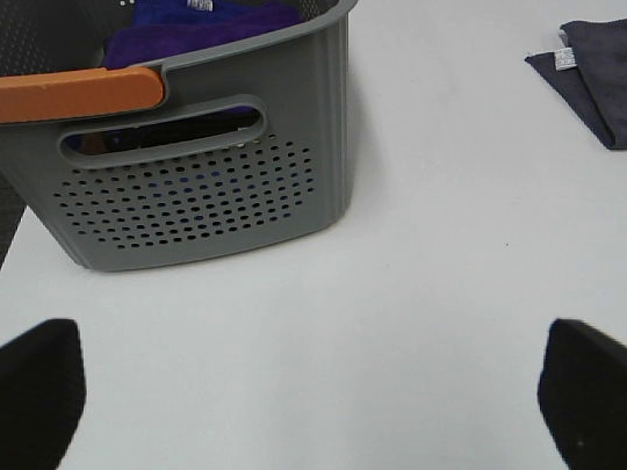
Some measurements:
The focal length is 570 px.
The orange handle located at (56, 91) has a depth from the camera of 26 cm.
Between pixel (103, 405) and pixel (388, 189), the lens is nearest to pixel (103, 405).
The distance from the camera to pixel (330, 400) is 33 cm.
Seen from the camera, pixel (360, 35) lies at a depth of 54 cm.
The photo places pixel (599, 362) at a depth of 10 cm.
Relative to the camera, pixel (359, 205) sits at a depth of 42 cm.
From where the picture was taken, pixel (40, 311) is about 39 cm away.
